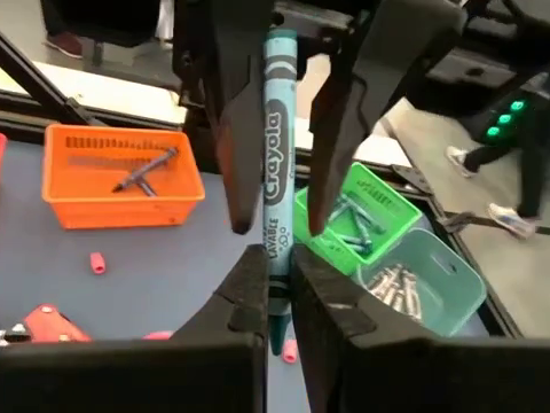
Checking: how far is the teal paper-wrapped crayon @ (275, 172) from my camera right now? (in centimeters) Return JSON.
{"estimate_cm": 10.5}

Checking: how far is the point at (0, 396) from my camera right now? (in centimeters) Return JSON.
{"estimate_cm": 3.4}

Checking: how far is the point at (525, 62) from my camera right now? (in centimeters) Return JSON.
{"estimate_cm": 15.0}

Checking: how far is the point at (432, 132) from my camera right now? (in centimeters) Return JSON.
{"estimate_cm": 296.1}

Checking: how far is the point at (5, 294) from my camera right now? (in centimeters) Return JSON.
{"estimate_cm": 29.8}

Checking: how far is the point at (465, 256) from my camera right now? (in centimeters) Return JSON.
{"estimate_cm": 54.7}

